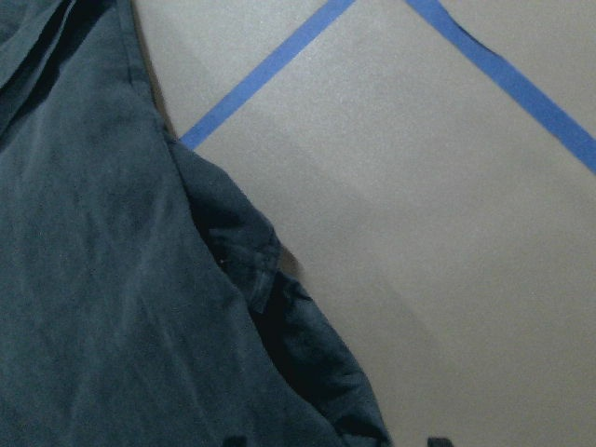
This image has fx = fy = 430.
(1) How far into the scene is the spot at pixel column 27, row 354, counting from the camera? (Unit: meters) Number only.
Solution: 0.207
(2) How far from the spot at pixel column 27, row 354 is the spot at pixel column 473, row 110? (Unit: meters) Number only.
Solution: 0.235
(3) What's the camera's distance to the spot at pixel column 463, row 411? (Unit: meters) Number only.
Solution: 0.166
(4) From this vantage point, how far off is the spot at pixel column 556, row 197? (Unit: meters) Number only.
Solution: 0.169
